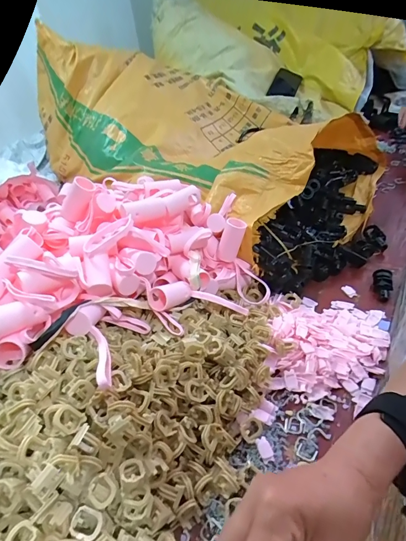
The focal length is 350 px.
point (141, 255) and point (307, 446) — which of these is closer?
point (307, 446)

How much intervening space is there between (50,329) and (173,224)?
0.254 m

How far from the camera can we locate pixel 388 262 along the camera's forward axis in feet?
1.940

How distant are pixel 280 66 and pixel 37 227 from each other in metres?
0.971

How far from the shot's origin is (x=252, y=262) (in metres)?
0.531

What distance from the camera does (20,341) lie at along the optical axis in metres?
0.358

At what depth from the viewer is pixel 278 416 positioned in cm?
39.0

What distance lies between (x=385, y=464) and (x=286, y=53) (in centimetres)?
132.8

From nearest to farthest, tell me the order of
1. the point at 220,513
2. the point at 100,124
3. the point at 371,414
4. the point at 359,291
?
1. the point at 371,414
2. the point at 220,513
3. the point at 359,291
4. the point at 100,124

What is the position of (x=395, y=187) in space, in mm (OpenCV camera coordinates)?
(423, -183, 759)

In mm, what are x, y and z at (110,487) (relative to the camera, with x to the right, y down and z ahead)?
(-78, 183, 293)

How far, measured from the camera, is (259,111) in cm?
92.3

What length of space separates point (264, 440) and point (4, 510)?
24.1cm

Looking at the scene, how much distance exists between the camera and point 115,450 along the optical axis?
0.306m

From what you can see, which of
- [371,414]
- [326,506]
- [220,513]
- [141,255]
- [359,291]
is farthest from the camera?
[359,291]

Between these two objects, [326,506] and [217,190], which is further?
[217,190]

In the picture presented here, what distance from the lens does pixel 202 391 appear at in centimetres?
38.1

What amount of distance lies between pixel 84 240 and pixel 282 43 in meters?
1.091

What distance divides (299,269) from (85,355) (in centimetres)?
34.3

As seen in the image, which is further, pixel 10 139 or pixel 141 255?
pixel 10 139

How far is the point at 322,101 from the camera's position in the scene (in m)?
1.076

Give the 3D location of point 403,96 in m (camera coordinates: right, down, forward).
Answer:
(0.594, -0.515, 1.025)

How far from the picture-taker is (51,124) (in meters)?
0.908
